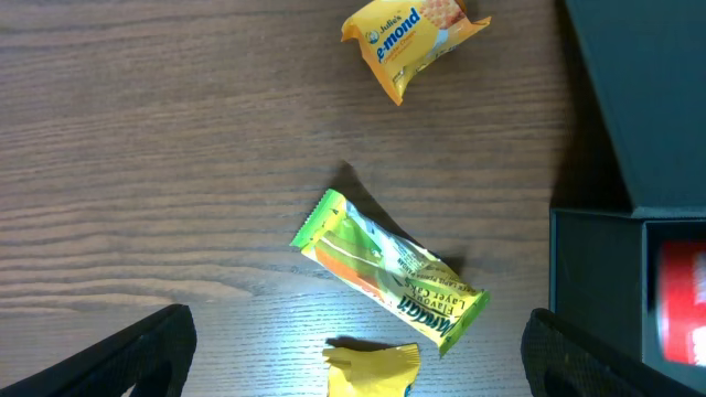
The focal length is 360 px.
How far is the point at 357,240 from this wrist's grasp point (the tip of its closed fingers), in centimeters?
12.4

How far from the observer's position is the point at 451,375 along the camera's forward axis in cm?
24.4

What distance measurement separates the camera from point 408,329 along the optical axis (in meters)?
0.245

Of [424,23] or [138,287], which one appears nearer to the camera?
[424,23]

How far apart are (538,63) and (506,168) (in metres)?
0.071

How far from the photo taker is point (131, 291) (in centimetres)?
25.9

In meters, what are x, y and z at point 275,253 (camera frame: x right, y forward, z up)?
(-0.056, 0.250, -0.038)

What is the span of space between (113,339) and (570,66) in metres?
0.273

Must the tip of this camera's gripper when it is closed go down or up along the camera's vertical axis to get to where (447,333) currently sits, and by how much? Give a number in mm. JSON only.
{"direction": "down", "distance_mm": 47}

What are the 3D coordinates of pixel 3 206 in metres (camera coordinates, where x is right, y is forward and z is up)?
(-0.262, 0.264, -0.006)

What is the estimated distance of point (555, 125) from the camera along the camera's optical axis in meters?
0.234

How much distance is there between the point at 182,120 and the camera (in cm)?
25.2

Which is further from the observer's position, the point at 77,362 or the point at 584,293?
the point at 584,293

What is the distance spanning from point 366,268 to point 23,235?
10.15 inches

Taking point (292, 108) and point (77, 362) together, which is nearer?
point (77, 362)

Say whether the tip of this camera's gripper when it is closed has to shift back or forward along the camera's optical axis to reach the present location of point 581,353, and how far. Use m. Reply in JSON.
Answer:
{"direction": "back", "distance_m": 0.025}

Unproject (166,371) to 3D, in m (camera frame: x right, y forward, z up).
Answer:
(-0.045, 0.083, -0.040)

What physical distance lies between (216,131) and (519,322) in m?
0.245

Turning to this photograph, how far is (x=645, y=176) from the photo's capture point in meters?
0.162

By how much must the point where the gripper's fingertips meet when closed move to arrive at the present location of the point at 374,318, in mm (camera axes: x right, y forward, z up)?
(14, 152, -48)

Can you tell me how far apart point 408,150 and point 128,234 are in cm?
20.9

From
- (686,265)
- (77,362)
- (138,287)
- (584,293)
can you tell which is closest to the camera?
(77,362)

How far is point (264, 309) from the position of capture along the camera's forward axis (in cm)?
25.2

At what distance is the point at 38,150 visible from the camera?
26.0cm

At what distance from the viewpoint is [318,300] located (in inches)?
9.81

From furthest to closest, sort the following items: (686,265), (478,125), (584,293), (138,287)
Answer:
(138,287)
(478,125)
(584,293)
(686,265)

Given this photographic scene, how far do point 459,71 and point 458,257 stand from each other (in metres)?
0.124
